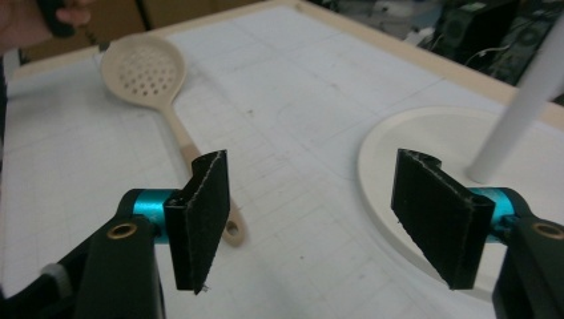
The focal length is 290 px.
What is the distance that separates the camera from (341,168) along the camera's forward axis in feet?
0.917

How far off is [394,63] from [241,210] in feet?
1.053

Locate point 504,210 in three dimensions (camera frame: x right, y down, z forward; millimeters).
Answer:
(56, 13, 72)

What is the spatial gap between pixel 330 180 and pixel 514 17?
1.691 m

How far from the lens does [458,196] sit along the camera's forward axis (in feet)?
0.235

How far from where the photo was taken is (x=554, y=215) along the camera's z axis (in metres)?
0.217

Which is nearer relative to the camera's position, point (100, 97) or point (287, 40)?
point (100, 97)

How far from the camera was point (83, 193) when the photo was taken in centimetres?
27.1

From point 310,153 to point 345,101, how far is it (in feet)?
0.334

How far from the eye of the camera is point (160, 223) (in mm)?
72

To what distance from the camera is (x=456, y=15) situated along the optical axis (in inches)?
53.98

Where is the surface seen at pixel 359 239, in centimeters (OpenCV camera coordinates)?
(6.1, 6.3, 22.5)

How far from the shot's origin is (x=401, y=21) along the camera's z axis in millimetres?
2159

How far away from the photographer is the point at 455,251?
0.238 ft

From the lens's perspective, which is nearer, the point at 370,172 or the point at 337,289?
the point at 337,289

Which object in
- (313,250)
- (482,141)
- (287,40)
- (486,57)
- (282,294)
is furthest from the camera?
(486,57)

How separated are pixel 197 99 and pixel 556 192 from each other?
377mm

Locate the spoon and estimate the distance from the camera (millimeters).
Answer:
(144,65), 388 millimeters
